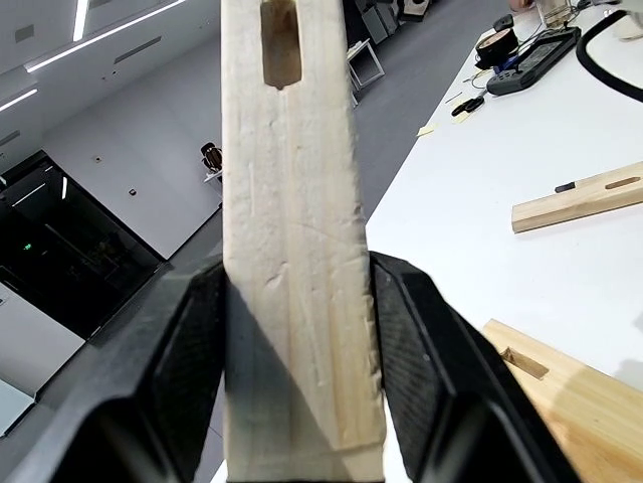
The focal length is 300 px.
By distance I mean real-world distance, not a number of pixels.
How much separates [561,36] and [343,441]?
35.18 inches

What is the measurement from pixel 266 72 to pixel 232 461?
0.105 m

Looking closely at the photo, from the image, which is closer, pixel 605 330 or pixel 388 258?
pixel 388 258

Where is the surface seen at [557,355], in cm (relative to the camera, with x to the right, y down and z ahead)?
(18.1, 7.8, 23.0)

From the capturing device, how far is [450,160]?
0.571 m

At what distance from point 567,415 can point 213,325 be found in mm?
250

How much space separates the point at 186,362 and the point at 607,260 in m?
0.362

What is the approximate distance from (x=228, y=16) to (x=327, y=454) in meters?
0.124

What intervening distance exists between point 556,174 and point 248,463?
474mm

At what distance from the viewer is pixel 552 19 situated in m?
0.708

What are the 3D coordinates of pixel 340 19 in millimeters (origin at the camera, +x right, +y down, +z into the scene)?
(7, -71, 93)

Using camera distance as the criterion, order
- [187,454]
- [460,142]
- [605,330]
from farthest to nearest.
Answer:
1. [460,142]
2. [605,330]
3. [187,454]

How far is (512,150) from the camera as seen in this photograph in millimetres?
481

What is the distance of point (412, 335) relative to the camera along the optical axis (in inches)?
2.40

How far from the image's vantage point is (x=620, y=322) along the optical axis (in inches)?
9.31

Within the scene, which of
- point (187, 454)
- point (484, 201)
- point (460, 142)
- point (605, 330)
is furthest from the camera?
point (460, 142)

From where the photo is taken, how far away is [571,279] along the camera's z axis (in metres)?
0.285

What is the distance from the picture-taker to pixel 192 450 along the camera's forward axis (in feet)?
0.217

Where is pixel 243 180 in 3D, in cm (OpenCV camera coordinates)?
(-2.1, -2.0, 8.4)

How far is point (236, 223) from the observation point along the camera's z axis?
0.269 feet

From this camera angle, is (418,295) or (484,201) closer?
(418,295)

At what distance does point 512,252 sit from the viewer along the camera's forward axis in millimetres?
346
